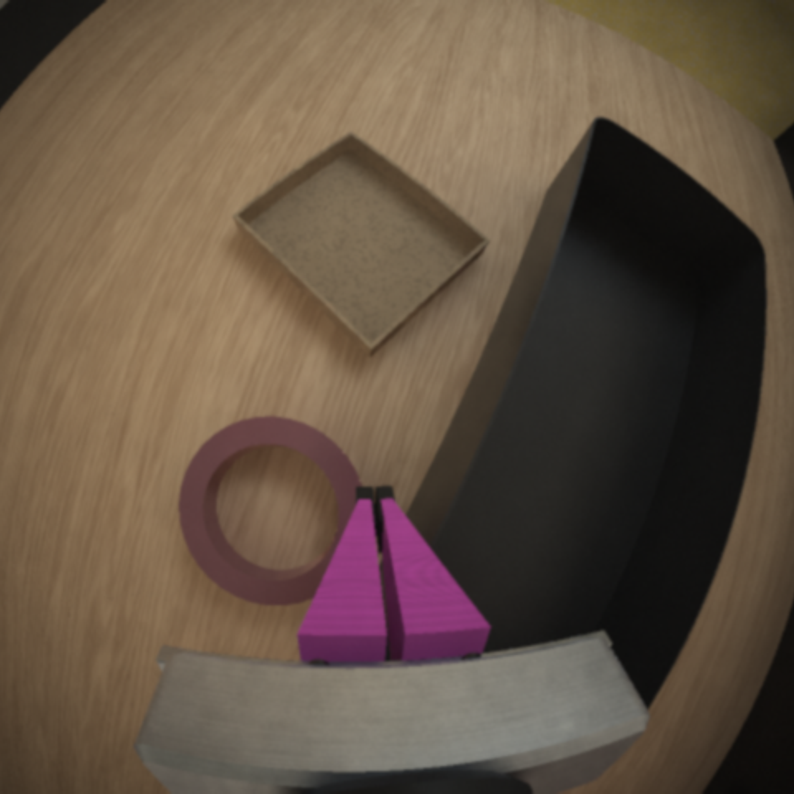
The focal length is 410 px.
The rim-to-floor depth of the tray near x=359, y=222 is 1.7 centimeters.
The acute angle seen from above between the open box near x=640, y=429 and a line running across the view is 64°.
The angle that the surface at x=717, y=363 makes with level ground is 90°.
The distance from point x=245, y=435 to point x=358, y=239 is 14.7 centimeters.
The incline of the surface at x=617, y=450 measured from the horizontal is 0°.
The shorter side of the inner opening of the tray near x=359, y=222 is 10.3 centimeters.
